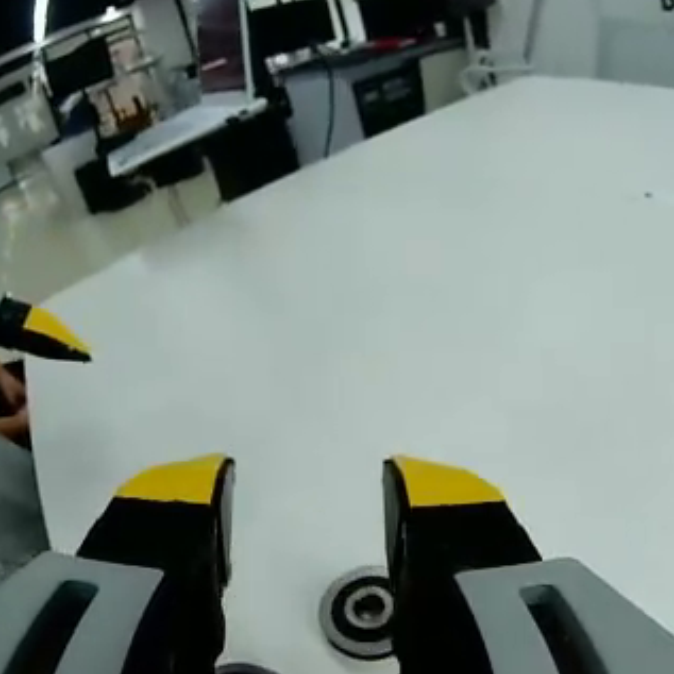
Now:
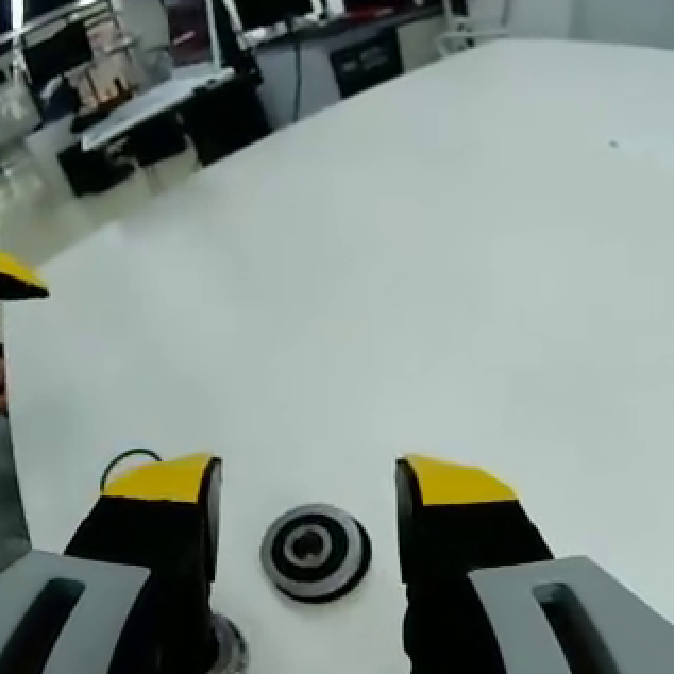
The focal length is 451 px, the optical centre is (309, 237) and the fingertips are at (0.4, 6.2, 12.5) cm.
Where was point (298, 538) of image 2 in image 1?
[359, 600]
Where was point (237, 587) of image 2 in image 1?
[289, 644]
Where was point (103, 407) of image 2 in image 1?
[129, 436]
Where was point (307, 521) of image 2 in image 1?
[367, 583]
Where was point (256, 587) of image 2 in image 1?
[311, 644]
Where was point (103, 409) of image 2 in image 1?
[129, 438]
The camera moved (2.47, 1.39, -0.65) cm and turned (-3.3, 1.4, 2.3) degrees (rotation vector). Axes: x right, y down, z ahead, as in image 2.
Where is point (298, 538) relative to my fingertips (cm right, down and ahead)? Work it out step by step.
Match in image 1: (359, 600)
Lens distortion: too large to triangulate
Depth ~ 14.8 cm
Right of the camera ~ -0.4 cm
Down from the camera ~ 11.8 cm
From the fingertips = (right, down, depth) - fingertips = (-0.4, 11.8, 14.8) - (0.4, 6.2, 12.5) = (-0.8, 5.6, 2.3) cm
Would the fingertips close on that exact spot? no
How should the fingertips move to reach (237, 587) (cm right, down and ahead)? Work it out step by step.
Match in image 1: (289, 644)
Lens distortion: too large to triangulate
Depth ~ 14.9 cm
Right of the camera ~ -3.1 cm
Down from the camera ~ 15.1 cm
From the fingertips = (right, down, depth) - fingertips = (-3.1, 15.1, 14.9) - (0.4, 6.2, 12.5) = (-3.5, 8.9, 2.4) cm
Would the fingertips close on that exact spot? no
